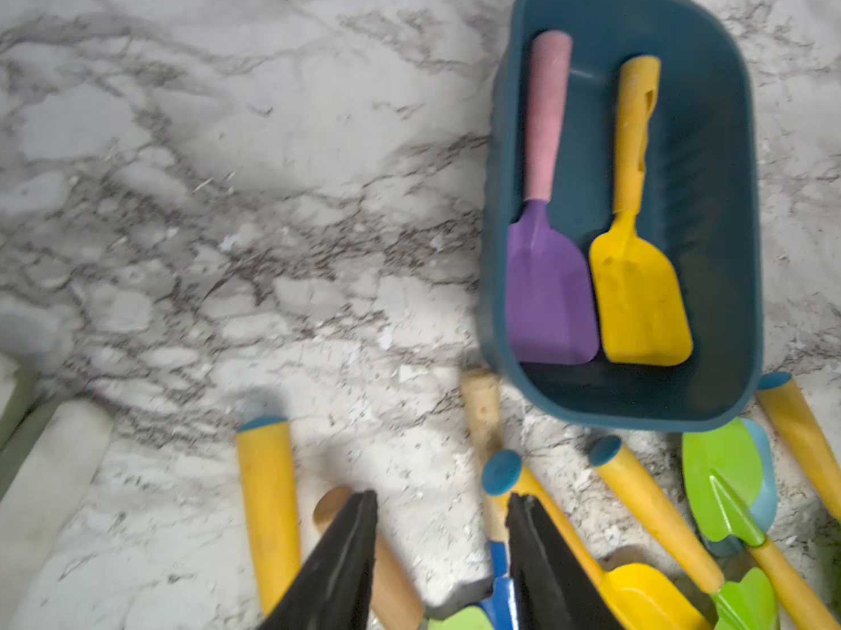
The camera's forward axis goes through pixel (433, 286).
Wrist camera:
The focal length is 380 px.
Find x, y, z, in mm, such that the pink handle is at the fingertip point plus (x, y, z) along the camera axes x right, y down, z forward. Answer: (71, -200, 149)
